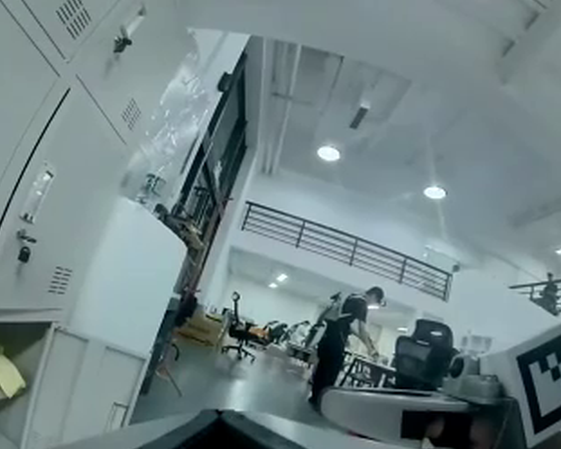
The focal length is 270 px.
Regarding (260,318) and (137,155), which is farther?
(260,318)

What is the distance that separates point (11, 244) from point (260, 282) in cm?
482.1

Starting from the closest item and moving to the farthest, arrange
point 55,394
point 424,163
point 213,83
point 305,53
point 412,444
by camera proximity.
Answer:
point 412,444 → point 55,394 → point 213,83 → point 305,53 → point 424,163

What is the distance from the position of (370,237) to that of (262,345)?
3.064 metres

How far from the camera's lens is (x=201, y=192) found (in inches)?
151.14

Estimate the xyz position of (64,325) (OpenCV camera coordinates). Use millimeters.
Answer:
(-526, 234, 497)

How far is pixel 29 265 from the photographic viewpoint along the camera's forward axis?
364 millimetres

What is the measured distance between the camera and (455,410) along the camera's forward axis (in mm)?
148

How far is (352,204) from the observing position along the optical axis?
5808mm

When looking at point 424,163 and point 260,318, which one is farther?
point 424,163

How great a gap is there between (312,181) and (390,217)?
5.958ft

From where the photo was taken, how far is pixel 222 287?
4.806 metres

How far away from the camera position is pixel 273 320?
192.23 inches

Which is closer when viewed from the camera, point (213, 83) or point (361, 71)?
point (213, 83)

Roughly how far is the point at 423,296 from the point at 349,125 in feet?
12.224

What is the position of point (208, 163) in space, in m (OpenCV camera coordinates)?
(-0.944, -0.851, 3.619)

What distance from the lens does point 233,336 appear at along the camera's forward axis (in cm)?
444.2

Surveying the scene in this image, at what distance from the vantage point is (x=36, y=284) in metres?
0.390

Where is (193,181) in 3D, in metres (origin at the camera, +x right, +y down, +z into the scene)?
(-1.009, -0.541, 3.163)

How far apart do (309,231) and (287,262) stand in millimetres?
751

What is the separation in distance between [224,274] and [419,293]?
405.4cm

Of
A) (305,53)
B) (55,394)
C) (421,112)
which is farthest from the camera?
(421,112)

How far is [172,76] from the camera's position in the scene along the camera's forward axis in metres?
0.768
